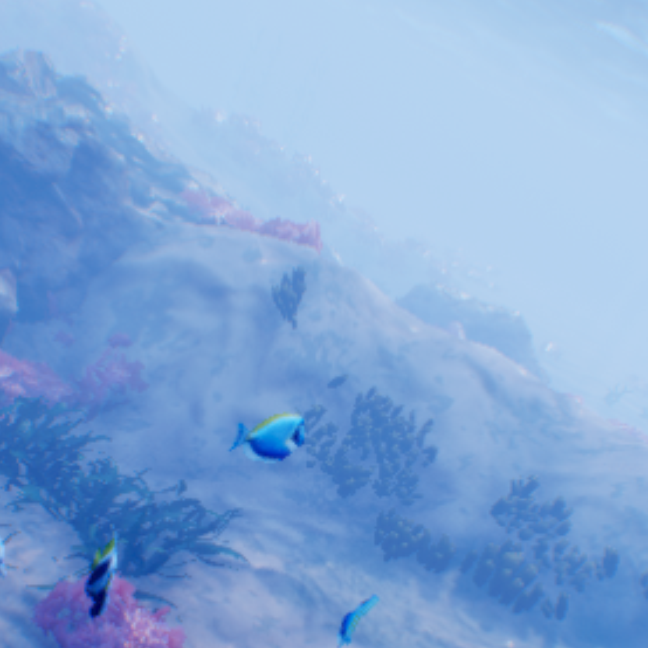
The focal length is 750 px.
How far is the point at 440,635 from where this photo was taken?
9.86m

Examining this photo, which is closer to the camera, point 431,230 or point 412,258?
point 412,258

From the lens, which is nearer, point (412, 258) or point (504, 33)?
point (412, 258)

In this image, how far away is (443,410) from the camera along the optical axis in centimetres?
1418

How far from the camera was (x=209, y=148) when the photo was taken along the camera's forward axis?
35821mm

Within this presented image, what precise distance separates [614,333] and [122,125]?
5069 centimetres

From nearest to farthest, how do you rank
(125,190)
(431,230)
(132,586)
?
(132,586) < (125,190) < (431,230)

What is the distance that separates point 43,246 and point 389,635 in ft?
29.2

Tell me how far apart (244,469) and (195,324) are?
2.94m

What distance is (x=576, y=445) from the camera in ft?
47.1

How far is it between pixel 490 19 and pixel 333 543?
133 ft

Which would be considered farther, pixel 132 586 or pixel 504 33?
pixel 504 33

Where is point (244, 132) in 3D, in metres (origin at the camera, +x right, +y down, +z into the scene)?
(-3.77, -8.44, 37.28)

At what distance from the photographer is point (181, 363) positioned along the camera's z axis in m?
13.4

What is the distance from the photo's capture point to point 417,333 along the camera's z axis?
617 inches

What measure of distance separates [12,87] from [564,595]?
13345mm

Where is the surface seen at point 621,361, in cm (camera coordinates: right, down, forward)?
(1860, 278, 4796)

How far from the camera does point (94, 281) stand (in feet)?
47.2

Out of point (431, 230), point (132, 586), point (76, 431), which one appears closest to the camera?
point (132, 586)

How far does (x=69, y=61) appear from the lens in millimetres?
31844

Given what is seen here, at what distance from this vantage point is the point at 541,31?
41587mm

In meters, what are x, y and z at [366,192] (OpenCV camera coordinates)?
(3.47, -10.29, 67.11)

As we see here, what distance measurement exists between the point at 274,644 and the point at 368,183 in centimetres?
6951
